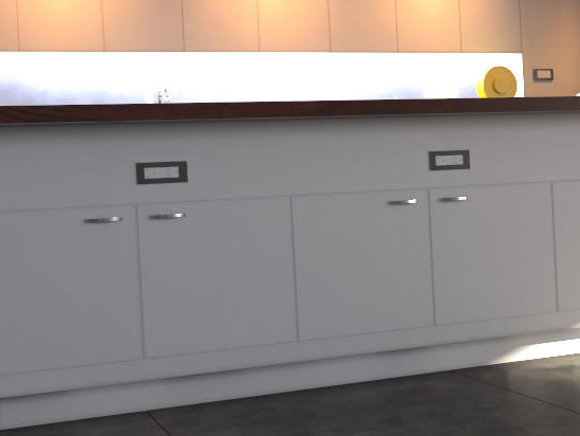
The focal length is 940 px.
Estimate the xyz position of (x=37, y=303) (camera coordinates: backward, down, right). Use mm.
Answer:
(-2819, 255, -759)

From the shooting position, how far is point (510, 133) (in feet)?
11.1

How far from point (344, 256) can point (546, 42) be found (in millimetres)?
4044

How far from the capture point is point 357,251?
3.19 m

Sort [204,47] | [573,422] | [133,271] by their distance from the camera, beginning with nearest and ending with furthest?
[573,422], [133,271], [204,47]

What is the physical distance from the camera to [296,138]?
3104 millimetres

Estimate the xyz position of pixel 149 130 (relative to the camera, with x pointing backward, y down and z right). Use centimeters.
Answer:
(-293, -27, -44)

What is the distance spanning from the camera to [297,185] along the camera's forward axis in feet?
10.2

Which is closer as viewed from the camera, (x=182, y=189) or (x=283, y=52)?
(x=182, y=189)

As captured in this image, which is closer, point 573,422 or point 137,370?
point 573,422

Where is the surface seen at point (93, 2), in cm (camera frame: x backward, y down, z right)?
(-548, -127, -116)

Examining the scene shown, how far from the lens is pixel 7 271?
9.15 ft

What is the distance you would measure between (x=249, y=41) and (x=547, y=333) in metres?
3.02

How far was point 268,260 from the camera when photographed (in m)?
3.08

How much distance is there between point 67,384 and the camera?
2857mm

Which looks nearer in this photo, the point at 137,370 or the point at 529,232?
the point at 137,370

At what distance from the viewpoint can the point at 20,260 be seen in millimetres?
2800

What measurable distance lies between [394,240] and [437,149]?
1.18 ft

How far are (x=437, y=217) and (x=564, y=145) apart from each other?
60 cm

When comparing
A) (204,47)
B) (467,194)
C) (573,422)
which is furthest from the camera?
(204,47)

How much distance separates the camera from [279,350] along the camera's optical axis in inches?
122

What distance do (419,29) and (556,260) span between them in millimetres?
3124

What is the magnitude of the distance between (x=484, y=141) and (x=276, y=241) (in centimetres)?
87
